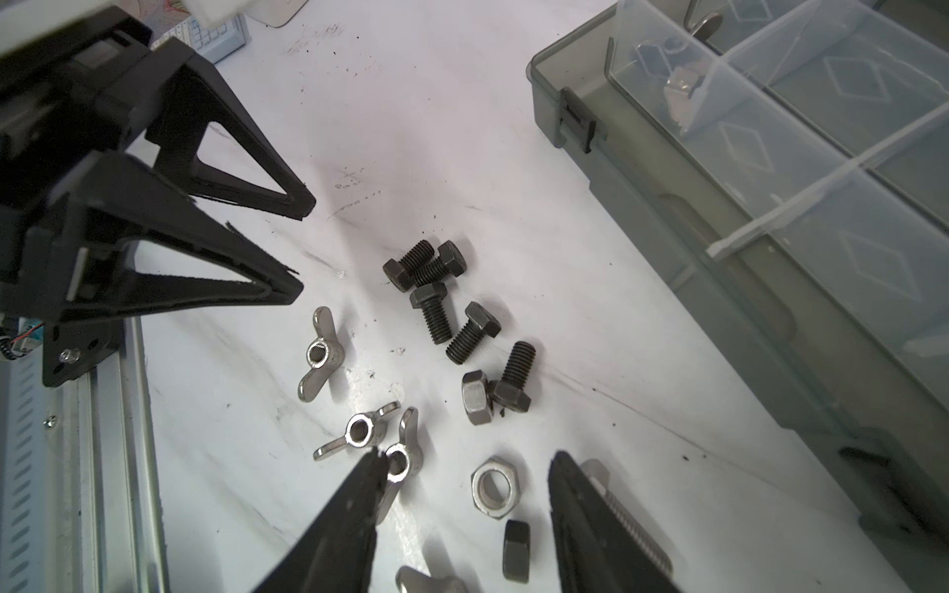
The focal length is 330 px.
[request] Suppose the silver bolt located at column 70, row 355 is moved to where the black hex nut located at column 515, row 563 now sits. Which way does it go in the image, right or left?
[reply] right
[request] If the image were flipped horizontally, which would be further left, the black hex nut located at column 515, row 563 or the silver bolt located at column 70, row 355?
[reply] the black hex nut
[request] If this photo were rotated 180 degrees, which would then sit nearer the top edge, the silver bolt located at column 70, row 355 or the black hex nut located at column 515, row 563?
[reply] the black hex nut
